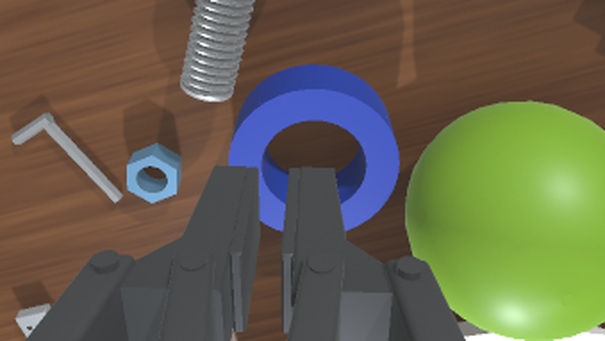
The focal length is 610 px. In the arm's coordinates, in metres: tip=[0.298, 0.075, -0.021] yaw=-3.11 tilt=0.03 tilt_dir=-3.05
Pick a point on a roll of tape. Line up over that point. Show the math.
Roll of tape: at (323, 102)
Spot straight below the gripper: (280, 123)
Gap right in the picture: about 0.012 m
Gap up in the picture: about 0.007 m
Picture right, in the arm's axes = (cos(yaw), sin(yaw)) = (cos(-3.11), sin(-3.11)) = (-1.000, -0.032)
Picture up, in the arm's axes = (-sin(yaw), cos(yaw)) = (0.032, -1.000)
Move = gap right * picture right + gap up * picture up = 0.012 * (-1.000, -0.032) + 0.007 * (0.032, -1.000) = (-0.012, -0.007) m
Target = tip + move = (0.298, 0.075) + (-0.012, -0.007) = (0.286, 0.068) m
Length of the move = sqrt((-0.012)^2 + (-0.007)^2) = 0.014 m
Lined up already (within 0.02 m)? 0.014 < 0.02, so yes
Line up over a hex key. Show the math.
Hex key: at (70, 149)
Spot straight below the gripper: (280, 123)
Gap right in the picture: about -0.070 m
Gap up in the picture: about -0.018 m
Picture right, in the arm's axes = (cos(yaw), sin(yaw)) = (cos(-3.11), sin(-3.11)) = (-1.000, -0.032)
Picture up, in the arm's axes = (-sin(yaw), cos(yaw)) = (0.032, -1.000)
Move = gap right * picture right + gap up * picture up = -0.070 * (-1.000, -0.032) + (-0.018) * (0.032, -1.000) = (0.069, 0.020) m
Target = tip + move = (0.298, 0.075) + (0.069, 0.020) = (0.367, 0.095) m
Length of the move = sqrt(0.069^2 + 0.020^2) = 0.072 m
Lined up already (within 0.02 m)? 0.072 >= 0.02, so no
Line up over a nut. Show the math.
Nut: at (149, 182)
Spot straight below the gripper: (280, 123)
Gap right in the picture: about -0.045 m
Gap up in the picture: about -0.031 m
Picture right, in the arm's axes = (cos(yaw), sin(yaw)) = (cos(-3.11), sin(-3.11)) = (-1.000, -0.032)
Picture up, in the arm's axes = (-sin(yaw), cos(yaw)) = (0.032, -1.000)
Move = gap right * picture right + gap up * picture up = -0.045 * (-1.000, -0.032) + (-0.031) * (0.032, -1.000) = (0.044, 0.032) m
Target = tip + move = (0.298, 0.075) + (0.044, 0.032) = (0.342, 0.107) m
Length of the move = sqrt(0.044^2 + 0.032^2) = 0.054 m
Lined up already (within 0.02 m)? 0.054 >= 0.02, so no
